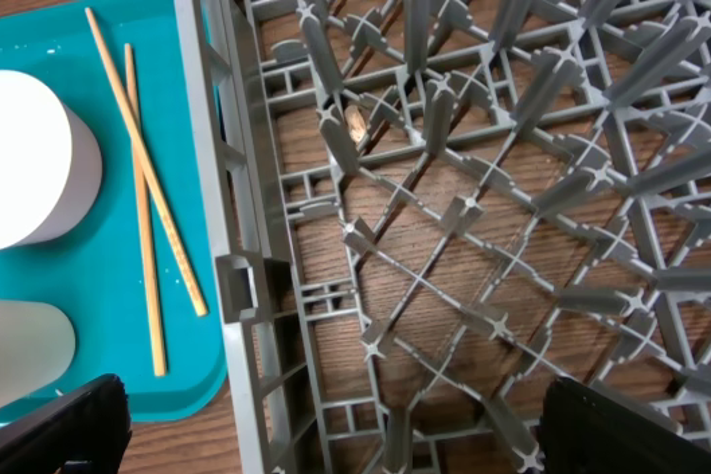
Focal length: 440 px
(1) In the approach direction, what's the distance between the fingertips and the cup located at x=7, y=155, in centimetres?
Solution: 21 centimetres
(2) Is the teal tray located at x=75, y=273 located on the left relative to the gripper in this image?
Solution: yep
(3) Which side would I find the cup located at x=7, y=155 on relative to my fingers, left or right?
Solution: left
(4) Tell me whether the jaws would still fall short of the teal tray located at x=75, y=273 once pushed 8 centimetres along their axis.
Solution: yep
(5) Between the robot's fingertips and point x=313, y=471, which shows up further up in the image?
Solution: the robot's fingertips
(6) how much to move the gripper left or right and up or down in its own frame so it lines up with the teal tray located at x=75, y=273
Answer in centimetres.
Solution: 19 centimetres left / 8 centimetres down
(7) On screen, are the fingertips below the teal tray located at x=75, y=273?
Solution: yep
